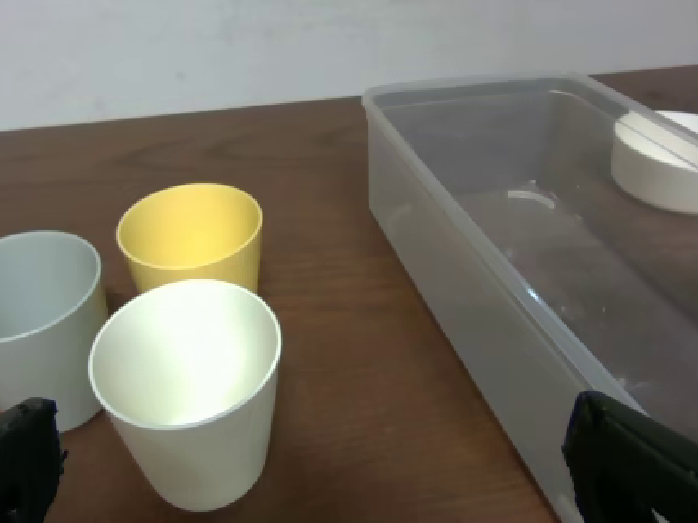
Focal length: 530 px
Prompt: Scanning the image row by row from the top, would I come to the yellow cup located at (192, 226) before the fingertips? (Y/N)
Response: Y

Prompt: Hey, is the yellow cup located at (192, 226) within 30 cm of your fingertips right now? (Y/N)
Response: Y

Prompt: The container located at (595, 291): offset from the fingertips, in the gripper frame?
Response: right 197 mm, down 118 mm, forward 232 mm

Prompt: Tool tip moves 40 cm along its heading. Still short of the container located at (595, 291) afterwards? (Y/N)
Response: N

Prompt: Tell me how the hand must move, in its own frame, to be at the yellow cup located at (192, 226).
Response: left 66 mm, down 62 mm, forward 215 mm

